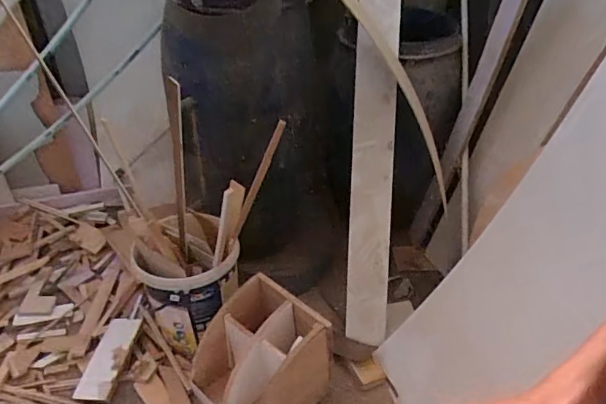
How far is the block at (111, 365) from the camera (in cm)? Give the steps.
Edge pixels: (126, 318), (89, 401)
Real size ≈ 29.2 cm
Apparent size = √((126 - 89)² + (401 - 318)²) = 91 px
Focal length ≈ 480 px
Depth = focal length × real size / apparent size = 480 × 29.2 / 91 = 154.0 cm
